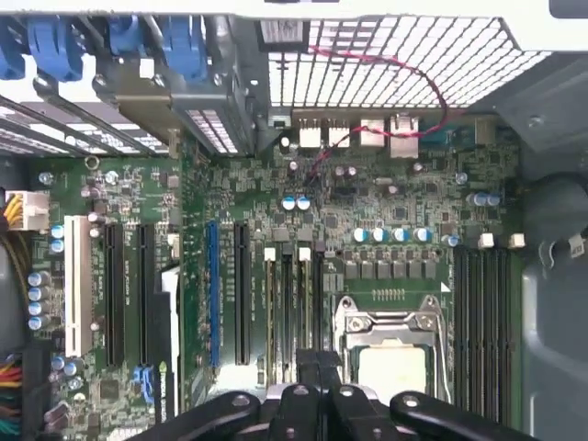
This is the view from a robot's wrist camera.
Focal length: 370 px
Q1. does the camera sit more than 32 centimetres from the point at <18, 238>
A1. no

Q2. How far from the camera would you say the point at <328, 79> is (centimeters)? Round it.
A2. 16 centimetres

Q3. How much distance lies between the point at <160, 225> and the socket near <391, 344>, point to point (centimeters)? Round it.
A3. 17 centimetres

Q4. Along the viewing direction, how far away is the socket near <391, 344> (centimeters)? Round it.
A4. 23 centimetres

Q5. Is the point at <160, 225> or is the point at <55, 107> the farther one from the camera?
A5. the point at <160, 225>

